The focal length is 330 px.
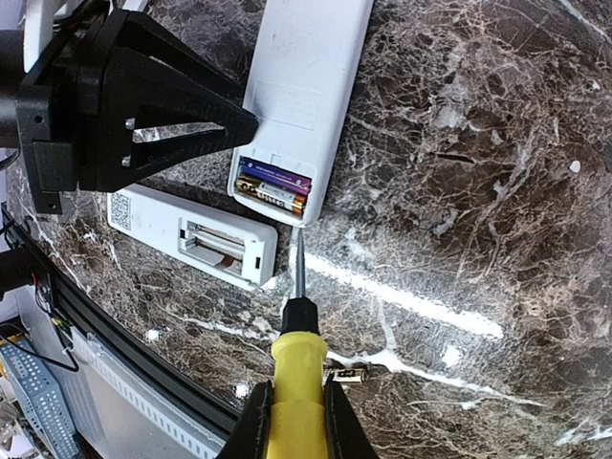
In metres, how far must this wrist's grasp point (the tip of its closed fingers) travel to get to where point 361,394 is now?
0.112

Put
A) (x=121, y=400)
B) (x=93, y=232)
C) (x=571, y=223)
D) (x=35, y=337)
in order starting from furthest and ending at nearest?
(x=35, y=337) → (x=121, y=400) → (x=93, y=232) → (x=571, y=223)

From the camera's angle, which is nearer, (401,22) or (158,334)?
(401,22)

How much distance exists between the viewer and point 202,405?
0.264 meters

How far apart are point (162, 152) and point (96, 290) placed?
254 mm

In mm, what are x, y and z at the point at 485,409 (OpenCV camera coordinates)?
(110, 105, 150)

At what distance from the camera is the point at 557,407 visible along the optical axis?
0.420ft

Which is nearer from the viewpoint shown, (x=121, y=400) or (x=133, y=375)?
(x=133, y=375)

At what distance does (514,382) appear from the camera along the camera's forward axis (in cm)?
14.0

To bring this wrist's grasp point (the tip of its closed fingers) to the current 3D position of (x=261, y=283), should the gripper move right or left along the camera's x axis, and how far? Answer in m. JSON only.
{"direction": "left", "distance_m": 0.020}

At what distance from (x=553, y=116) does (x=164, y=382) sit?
364 millimetres

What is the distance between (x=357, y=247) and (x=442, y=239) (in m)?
0.044

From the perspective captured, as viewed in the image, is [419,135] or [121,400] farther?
[121,400]

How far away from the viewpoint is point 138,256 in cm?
25.7

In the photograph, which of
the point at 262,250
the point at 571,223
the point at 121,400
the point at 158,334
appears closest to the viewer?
the point at 571,223

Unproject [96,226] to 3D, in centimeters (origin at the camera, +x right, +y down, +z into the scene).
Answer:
(-20.0, -0.4, 28.5)

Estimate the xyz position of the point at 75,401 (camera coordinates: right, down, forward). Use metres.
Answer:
(-0.438, 0.337, 0.483)

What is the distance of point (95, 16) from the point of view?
0.114 meters

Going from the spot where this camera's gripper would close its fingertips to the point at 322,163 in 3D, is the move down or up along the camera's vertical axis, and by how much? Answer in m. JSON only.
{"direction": "up", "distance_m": 0.083}

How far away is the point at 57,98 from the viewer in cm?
8.4

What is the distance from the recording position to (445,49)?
0.414 ft

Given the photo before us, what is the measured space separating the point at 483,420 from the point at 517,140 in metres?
0.157

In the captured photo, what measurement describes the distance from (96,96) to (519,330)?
0.693 ft

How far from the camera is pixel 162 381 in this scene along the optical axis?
28.8 cm

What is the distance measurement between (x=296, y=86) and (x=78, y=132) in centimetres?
9.8

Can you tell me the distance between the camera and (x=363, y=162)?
15.7cm

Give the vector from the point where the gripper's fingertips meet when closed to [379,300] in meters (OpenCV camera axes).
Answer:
(0.043, -0.014, 0.075)
